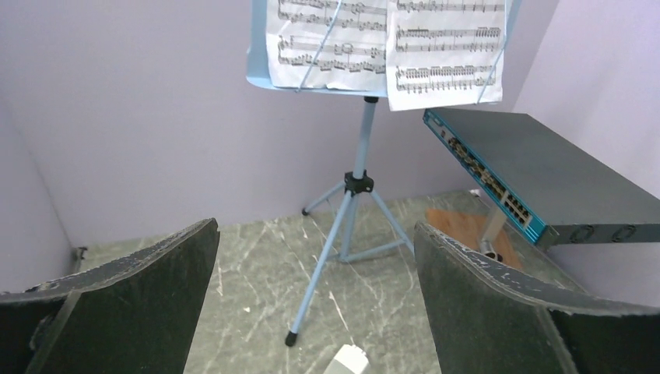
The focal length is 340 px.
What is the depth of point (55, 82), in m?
0.60
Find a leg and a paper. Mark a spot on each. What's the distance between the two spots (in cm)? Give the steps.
Leg: at (292, 336), depth: about 61.8 cm
Paper: at (349, 65), depth: about 45.3 cm
Offset in the image plane: about 44.9 cm
Depth offset = 61.8 - 45.3 = 16.5 cm
Straight-line distance = sqrt(offset in the image plane^2 + depth offset^2) = sqrt(44.9^2 + 16.5^2) = 47.8 cm
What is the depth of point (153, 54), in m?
0.62
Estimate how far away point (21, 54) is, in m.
0.56
